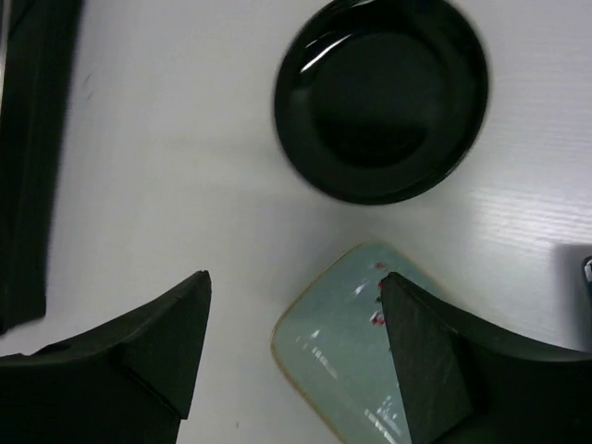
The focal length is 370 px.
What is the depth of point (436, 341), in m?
0.091
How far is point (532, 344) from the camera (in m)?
0.075
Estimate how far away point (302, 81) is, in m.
0.275
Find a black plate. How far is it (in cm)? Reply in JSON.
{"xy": [381, 88], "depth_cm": 26.2}
